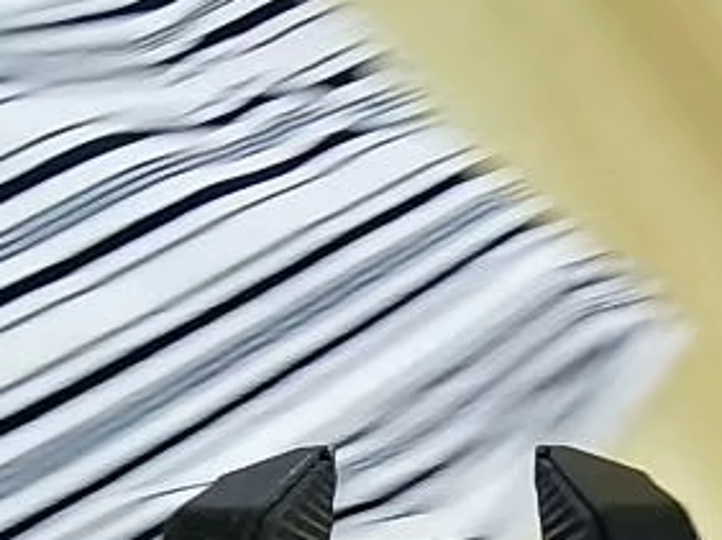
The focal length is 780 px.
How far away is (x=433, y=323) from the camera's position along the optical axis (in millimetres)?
174

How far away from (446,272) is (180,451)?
0.240ft

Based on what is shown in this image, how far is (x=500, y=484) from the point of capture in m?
0.156

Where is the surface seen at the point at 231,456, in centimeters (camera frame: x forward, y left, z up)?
(14.7, 2.5, -3.5)

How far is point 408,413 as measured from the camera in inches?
6.32

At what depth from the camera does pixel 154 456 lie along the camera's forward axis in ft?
0.476

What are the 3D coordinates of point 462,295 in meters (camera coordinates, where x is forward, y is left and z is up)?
(0.181, -0.023, -0.006)

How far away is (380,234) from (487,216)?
3.0 cm

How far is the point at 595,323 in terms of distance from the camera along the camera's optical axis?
0.614ft

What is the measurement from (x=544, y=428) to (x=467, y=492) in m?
0.025

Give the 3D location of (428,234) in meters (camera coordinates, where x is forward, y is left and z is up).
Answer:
(0.188, -0.016, 0.008)

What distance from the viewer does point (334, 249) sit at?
17.9 cm

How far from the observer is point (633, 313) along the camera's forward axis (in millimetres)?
193

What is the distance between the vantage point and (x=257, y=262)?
17.3cm

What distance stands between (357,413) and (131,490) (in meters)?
0.045

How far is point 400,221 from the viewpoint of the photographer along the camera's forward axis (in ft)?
0.617
